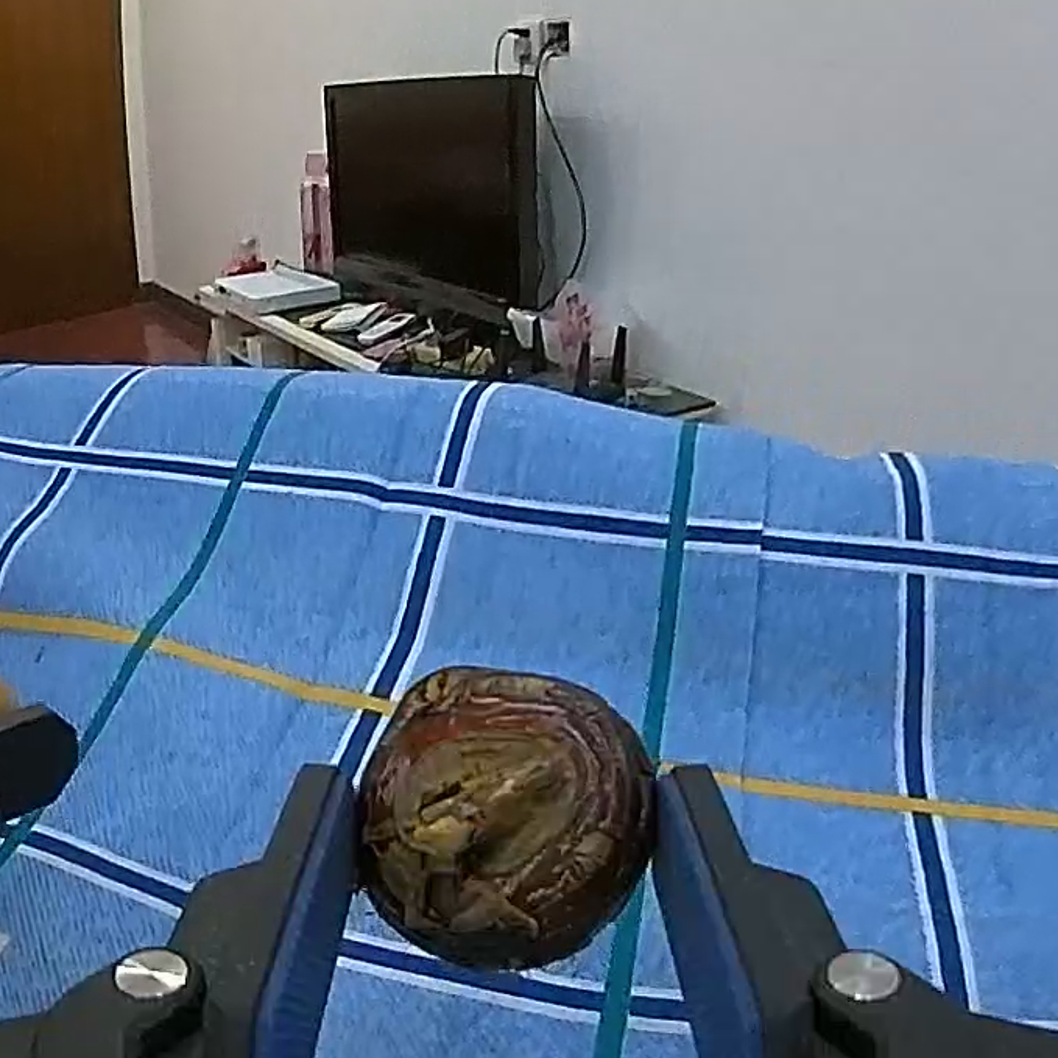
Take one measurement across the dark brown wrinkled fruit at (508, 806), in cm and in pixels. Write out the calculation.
Physical size ≈ 3.8 cm
Opposite edges: (495, 971), (520, 672)
Size in pixels = sqrt((520 - 495)^2 + (971 - 672)^2) = 300 px
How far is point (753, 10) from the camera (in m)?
1.27
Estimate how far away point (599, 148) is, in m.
1.63
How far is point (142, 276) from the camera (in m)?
4.17
